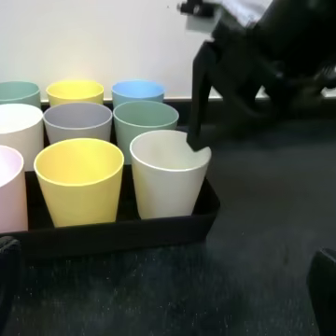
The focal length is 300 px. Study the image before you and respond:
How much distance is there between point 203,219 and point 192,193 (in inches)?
1.02

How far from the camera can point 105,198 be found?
0.797 feet

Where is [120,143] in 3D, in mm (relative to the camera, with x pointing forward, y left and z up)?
(352, 56, 29)

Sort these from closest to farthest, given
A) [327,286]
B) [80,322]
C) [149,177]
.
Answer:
[327,286]
[80,322]
[149,177]

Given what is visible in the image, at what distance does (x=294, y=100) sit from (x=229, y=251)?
15.8 centimetres

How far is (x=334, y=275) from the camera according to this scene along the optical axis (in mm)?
79

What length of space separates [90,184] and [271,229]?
205 mm

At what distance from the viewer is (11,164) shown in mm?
257

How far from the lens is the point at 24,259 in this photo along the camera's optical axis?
25.1 centimetres

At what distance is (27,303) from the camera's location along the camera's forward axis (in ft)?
0.741

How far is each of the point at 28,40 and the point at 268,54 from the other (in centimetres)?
34.4

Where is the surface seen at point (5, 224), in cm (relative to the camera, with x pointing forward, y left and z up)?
(23.9, 13.4, -4.6)

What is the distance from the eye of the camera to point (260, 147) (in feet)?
1.642

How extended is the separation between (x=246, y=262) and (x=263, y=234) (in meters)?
0.048

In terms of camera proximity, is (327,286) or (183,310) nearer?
(327,286)

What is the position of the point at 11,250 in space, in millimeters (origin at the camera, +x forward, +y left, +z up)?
(97, 52, -28)

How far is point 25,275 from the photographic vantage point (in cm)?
24.6

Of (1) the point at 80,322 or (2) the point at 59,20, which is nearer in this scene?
(1) the point at 80,322

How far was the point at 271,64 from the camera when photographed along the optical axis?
197mm

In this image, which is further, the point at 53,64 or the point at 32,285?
the point at 53,64

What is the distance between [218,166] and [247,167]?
0.042 metres

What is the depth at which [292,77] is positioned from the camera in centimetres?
19.7

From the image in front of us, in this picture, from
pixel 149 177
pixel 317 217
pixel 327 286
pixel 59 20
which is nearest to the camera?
pixel 327 286
